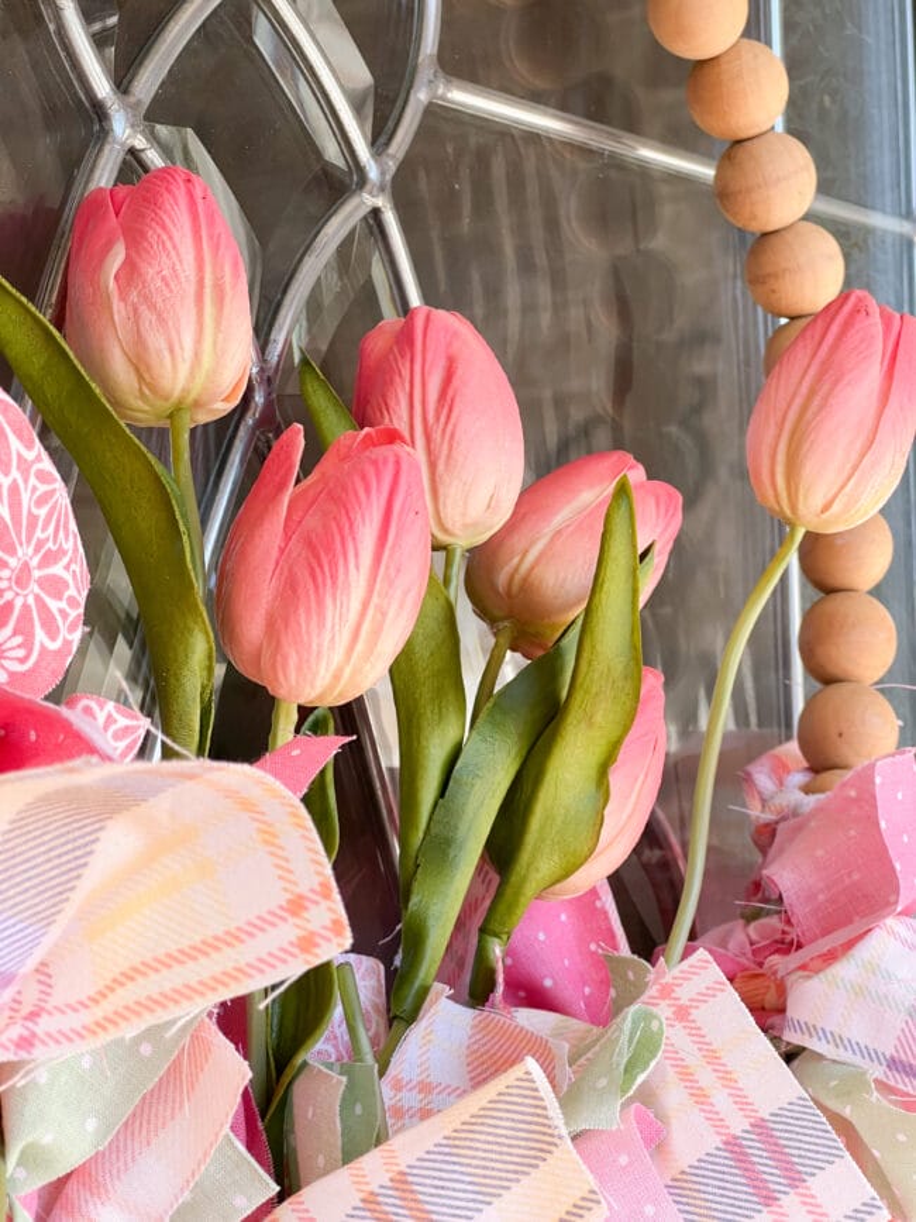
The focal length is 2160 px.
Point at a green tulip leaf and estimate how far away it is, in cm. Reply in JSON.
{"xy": [413, 668], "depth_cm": 40.5}
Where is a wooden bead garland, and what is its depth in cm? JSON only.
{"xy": [789, 293], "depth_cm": 50.6}
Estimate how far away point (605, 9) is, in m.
0.539
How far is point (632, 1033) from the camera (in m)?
0.356
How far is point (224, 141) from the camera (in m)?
0.446
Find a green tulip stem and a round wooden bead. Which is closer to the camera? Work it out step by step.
Green tulip stem: pixel (716, 742), depth ≈ 43.7 cm
Round wooden bead: pixel (737, 90), depth ≈ 49.2 cm
Depths: 43.7 < 49.2
Answer: green tulip stem
